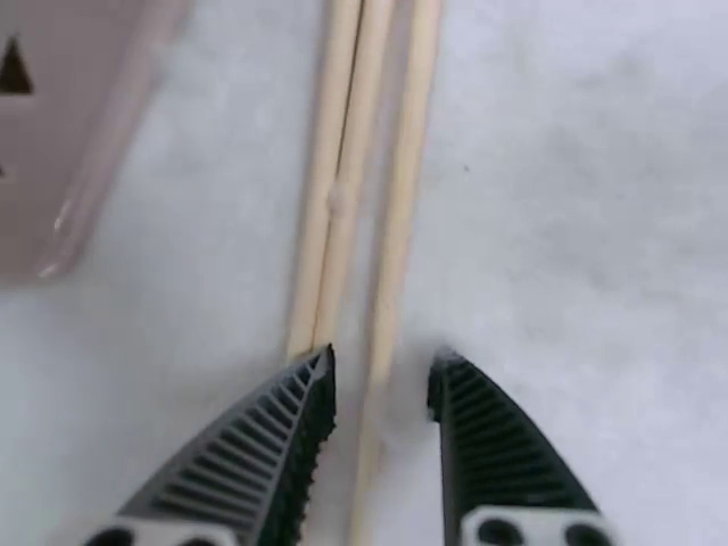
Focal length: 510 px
Looking at this photo, what's the depth of the white bench at (569, 170)? Give it in centimeters. Format: JSON
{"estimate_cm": 10.6}
Along the viewing direction, how far away is point (166, 436)? Give it in centimeters. Format: JSON
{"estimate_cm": 13.7}
What's the spatial distance between the white bench at (569, 170) and point (5, 159)? Give it in centimeters. Format: JSON
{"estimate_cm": 12.6}
Point (287, 110) nearer to the lens than point (438, 505)? Format: JSON
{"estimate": true}
